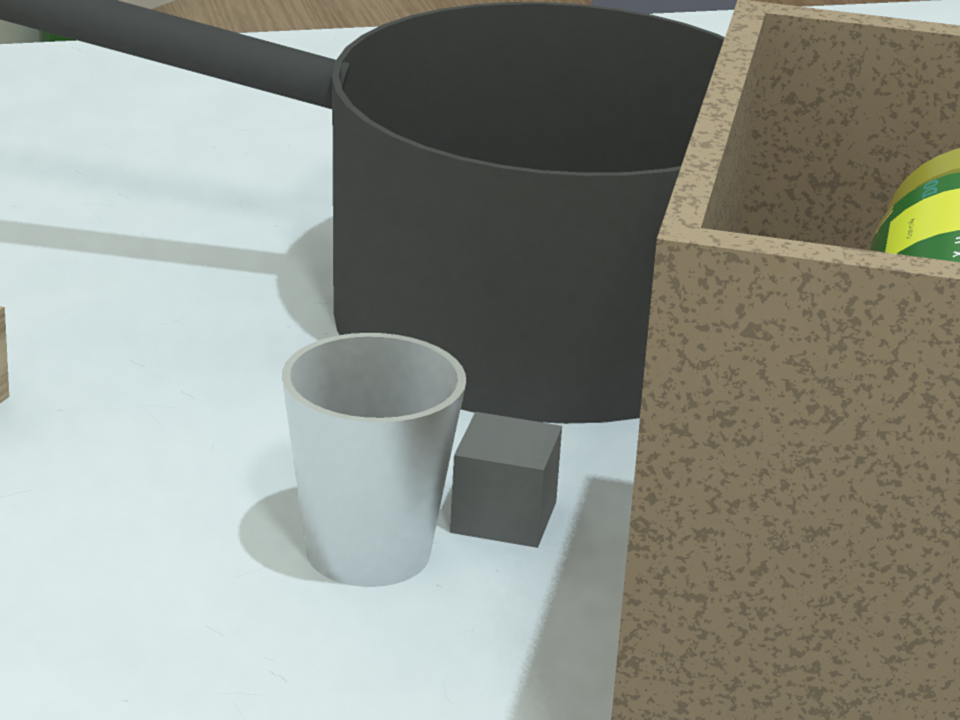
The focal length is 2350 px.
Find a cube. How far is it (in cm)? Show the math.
Position in the image: (505, 479)
Edge pixels: (495, 540), (515, 418)
Size in the image = √((515 − 495)² + (540 − 418)²) = 124 px
True size ≈ 4.8 cm
Distance from the camera = focal length × true size ÷ size in the image = 2350 × 4.8 ÷ 124 = 91.0 cm
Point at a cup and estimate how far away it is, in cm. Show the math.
Position in the image: (371, 462)
Edge pixels: (374, 333), (374, 586)
Size in the image = 586 − 333 = 253 px
True size ≈ 9.5 cm
Distance from the camera = focal length × true size ÷ size in the image = 2350 × 9.5 ÷ 253 = 88.2 cm
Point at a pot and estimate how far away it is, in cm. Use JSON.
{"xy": [467, 226], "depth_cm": 94.9}
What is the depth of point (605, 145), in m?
1.128
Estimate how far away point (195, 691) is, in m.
0.809
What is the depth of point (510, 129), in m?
1.127
